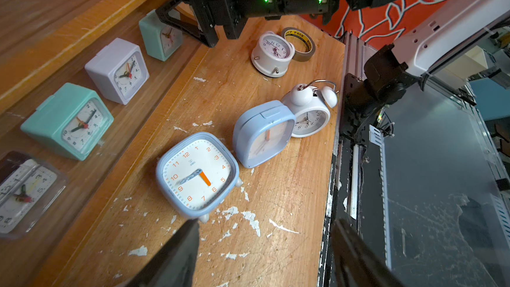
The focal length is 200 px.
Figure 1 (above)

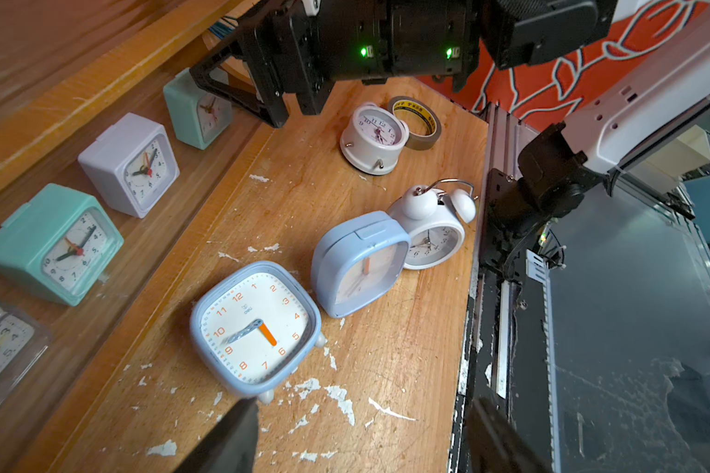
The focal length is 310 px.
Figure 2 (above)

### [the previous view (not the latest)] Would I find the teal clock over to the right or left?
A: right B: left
B

